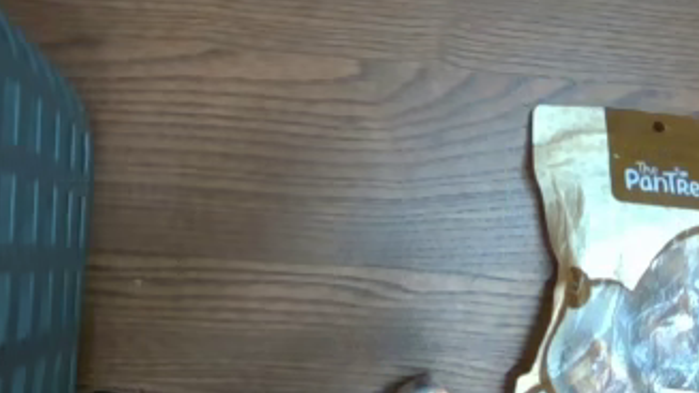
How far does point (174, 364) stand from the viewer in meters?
0.407

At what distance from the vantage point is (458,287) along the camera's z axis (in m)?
0.406

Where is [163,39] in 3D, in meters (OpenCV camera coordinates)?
(-0.105, -0.091, 0.425)

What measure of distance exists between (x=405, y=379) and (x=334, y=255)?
82 millimetres

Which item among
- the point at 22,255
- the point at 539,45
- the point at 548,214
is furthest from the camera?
the point at 539,45

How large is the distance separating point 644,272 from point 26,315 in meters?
0.298

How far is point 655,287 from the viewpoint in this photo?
367 mm

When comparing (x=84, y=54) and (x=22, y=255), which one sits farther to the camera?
(x=84, y=54)

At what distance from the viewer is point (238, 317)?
0.409m

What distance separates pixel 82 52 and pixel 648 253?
0.341 meters

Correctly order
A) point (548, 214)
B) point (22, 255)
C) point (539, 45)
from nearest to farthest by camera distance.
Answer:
point (22, 255), point (548, 214), point (539, 45)

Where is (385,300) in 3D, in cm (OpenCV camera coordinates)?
(2.3, 6.0, 40.7)

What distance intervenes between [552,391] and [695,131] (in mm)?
180

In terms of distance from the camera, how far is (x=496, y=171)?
0.412 m

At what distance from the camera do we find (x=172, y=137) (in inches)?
16.52

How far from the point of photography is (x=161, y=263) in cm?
41.3

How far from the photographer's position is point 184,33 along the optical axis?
42.5cm

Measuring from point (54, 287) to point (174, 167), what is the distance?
0.101 metres

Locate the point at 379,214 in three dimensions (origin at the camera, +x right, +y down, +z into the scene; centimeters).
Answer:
(1.9, 1.1, 41.2)

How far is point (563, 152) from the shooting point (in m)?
0.393

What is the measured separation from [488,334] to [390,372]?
0.201 feet

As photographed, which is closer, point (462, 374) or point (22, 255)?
point (22, 255)

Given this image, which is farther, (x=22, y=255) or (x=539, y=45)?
(x=539, y=45)
